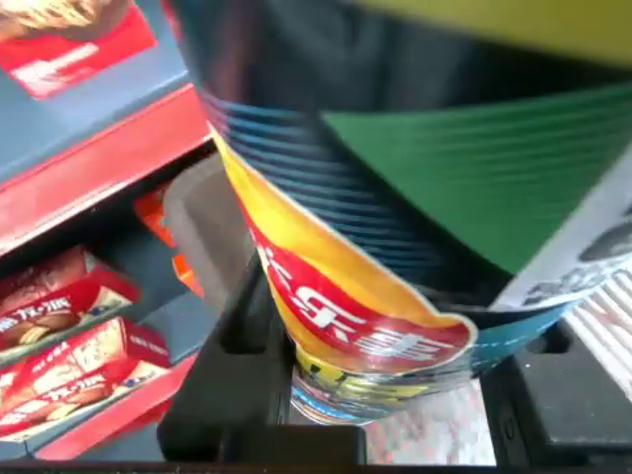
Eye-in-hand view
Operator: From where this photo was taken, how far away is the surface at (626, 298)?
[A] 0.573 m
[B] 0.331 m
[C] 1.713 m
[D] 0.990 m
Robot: B
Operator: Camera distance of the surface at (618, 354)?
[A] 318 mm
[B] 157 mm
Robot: A
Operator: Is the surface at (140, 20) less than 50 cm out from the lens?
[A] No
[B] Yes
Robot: B
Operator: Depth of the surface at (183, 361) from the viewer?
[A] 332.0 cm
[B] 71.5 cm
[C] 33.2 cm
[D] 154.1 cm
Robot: B
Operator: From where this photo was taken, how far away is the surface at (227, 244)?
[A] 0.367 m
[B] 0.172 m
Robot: A
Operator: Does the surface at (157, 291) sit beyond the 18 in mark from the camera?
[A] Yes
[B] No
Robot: A
